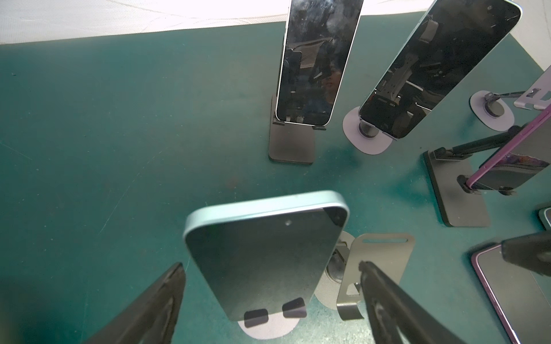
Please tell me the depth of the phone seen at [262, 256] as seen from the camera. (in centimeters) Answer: About 9.5 centimeters.
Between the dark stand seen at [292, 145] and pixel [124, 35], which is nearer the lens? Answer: The dark stand seen at [292, 145].
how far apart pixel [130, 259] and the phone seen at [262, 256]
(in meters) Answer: About 0.220 meters.
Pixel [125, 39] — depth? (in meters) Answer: About 0.346 meters.
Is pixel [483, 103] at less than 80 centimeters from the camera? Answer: Yes.
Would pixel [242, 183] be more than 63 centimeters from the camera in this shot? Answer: No.
